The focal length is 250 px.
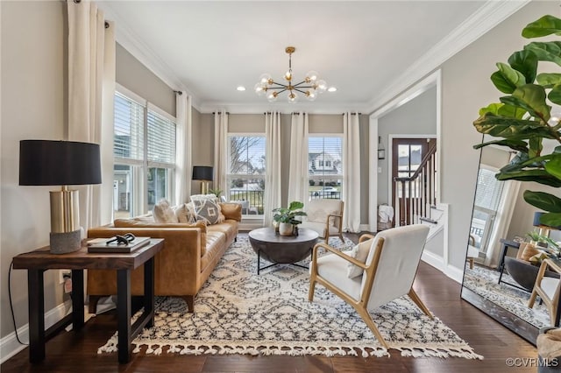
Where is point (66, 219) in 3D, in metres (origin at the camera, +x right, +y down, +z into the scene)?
(-1.42, 0.22, 1.65)

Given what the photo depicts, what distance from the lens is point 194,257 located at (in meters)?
2.20

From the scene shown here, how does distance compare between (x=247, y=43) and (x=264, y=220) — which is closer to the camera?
(x=247, y=43)

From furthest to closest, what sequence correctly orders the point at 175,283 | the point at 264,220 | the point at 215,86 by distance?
the point at 264,220 → the point at 215,86 → the point at 175,283

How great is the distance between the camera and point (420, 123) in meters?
6.28

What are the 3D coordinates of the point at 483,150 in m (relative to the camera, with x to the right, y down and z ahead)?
(2.07, -0.37, 2.54)

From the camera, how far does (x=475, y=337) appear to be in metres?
1.93

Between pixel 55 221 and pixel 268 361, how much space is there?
168 centimetres

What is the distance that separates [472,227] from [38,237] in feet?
12.9

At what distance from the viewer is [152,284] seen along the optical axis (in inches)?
79.4

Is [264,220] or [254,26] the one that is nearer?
[254,26]

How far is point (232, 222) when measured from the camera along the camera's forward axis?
425 centimetres

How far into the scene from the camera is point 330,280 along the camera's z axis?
2215 millimetres

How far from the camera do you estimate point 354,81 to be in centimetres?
436

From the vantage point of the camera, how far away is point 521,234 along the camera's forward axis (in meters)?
2.10

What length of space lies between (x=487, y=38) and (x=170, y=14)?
3.29 m

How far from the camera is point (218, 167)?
18.5 ft

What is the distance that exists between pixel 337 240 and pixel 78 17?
14.9ft

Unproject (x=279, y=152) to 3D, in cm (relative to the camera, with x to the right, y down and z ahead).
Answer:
(-3, -75, 556)

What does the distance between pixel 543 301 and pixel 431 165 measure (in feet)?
11.2

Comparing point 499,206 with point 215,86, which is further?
point 215,86

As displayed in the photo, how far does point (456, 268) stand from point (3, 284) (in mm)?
4204

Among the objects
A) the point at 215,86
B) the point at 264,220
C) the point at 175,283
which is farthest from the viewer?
the point at 264,220
